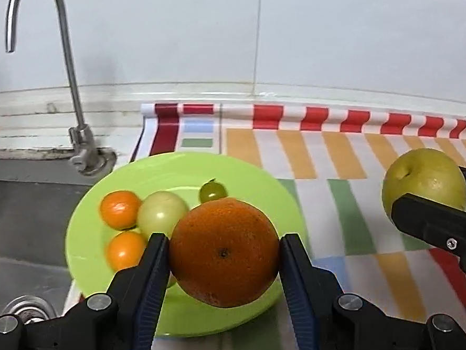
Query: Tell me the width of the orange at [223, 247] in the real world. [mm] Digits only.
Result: 38
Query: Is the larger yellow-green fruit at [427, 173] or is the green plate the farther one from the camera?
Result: green plate
